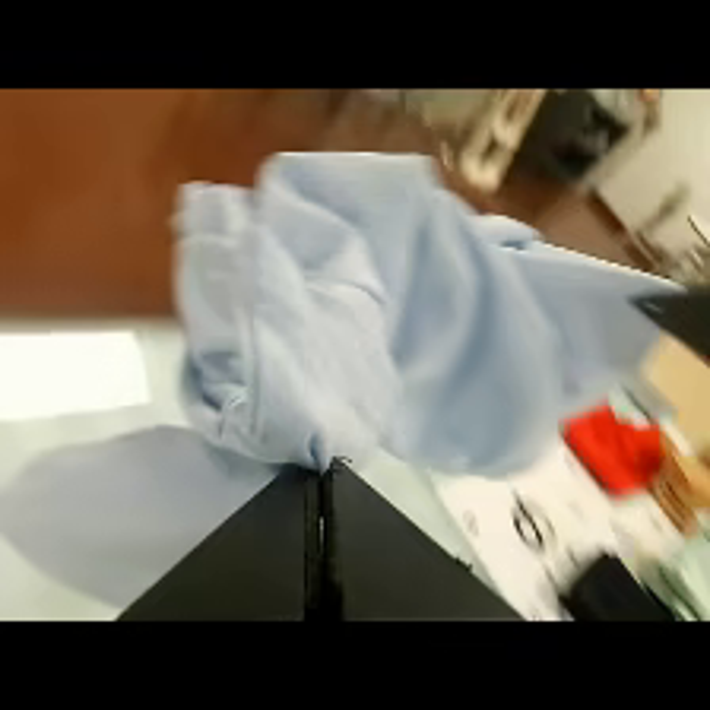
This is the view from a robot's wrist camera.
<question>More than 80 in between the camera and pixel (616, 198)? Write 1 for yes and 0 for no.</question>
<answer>1</answer>
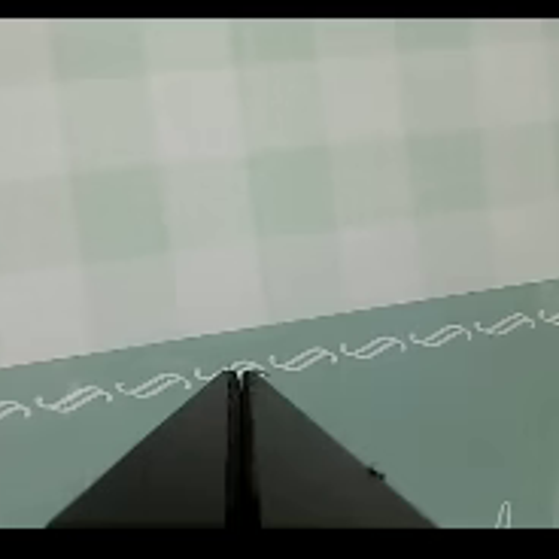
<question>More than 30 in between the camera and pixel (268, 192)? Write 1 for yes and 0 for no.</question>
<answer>0</answer>
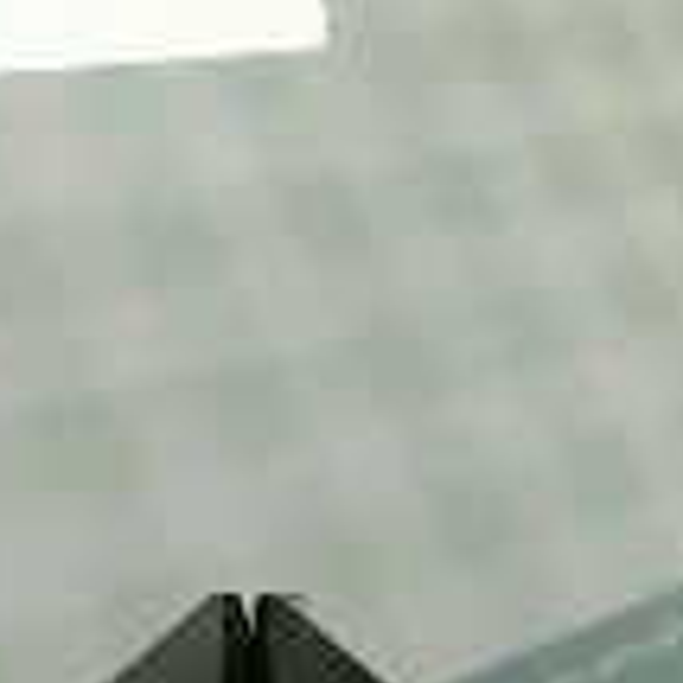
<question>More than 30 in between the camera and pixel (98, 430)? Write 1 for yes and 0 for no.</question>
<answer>0</answer>
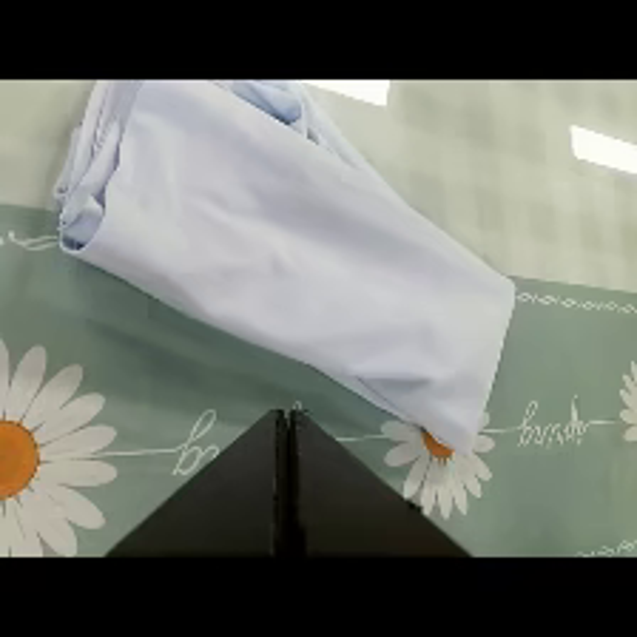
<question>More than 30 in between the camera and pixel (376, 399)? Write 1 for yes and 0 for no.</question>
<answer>0</answer>
